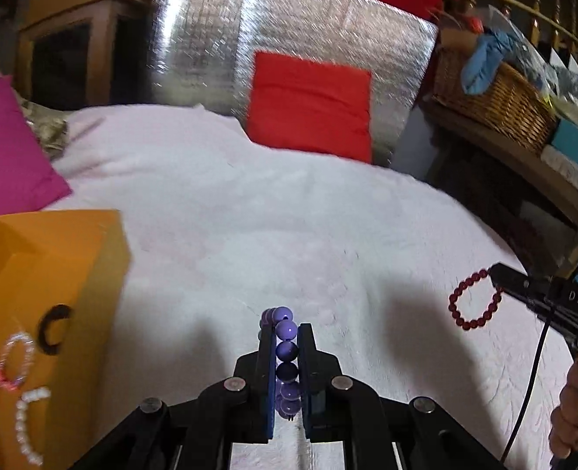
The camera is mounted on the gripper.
How far back from the lens is the surface at (236, 207)?
37.1 centimetres.
how far away is the surface at (228, 113) from the camera in this shot
89.4 centimetres.
Identify whichever of the surface at (331, 450) and the surface at (458, 336) lies farther from the camera.
The surface at (458, 336).
the depth at the surface at (262, 461)?
13.2 centimetres.
Who is nearer to the camera, the surface at (176, 247) or the surface at (332, 107)?
The surface at (176, 247).
What distance separates the surface at (458, 336) from the surface at (228, 113)?
94.8 centimetres.
